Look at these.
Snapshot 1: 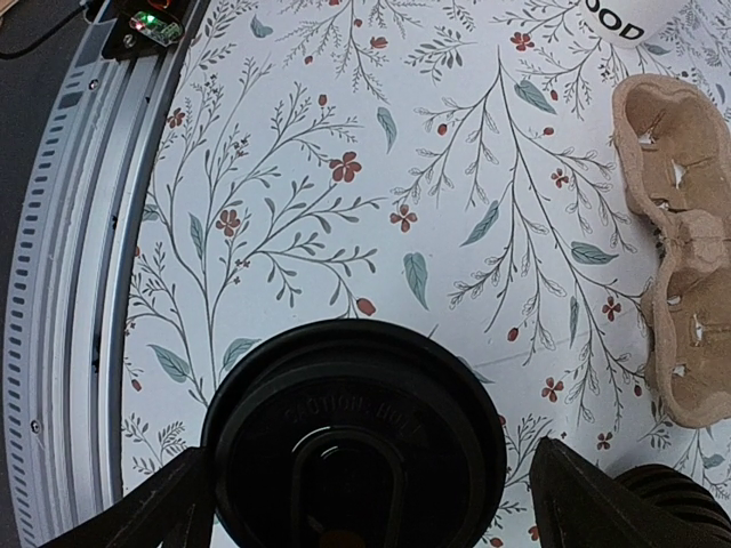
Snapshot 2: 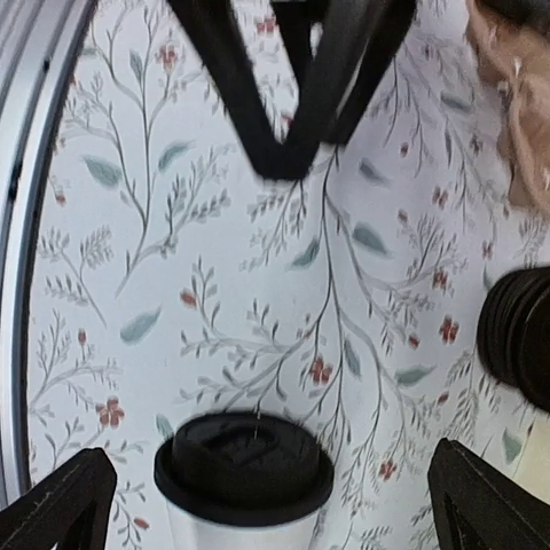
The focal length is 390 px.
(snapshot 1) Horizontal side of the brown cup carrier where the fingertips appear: left
